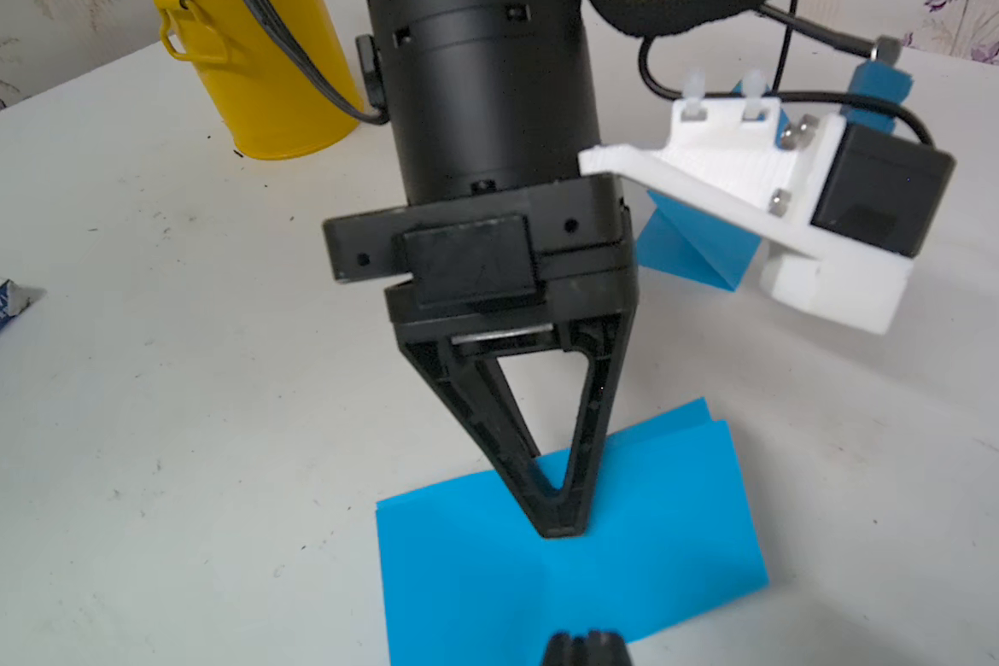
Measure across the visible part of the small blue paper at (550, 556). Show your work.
Physical size ≈ 11.9 cm
Opposite edges: (385, 609), (745, 495)
Size in the image = sqrt((745 - 385)^2 + (609 - 495)^2) = 378 px
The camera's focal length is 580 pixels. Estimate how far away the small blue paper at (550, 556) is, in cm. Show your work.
Distance = focal length * physical size / size in the image = 580 * 11.9 / 378 = 18.3 cm
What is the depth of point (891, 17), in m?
0.439
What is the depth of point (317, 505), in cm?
22.1
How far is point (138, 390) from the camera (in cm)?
26.5
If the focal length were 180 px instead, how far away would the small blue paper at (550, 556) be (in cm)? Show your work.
Distance = focal length * physical size / size in the image = 180 * 11.9 / 378 = 5.7 cm
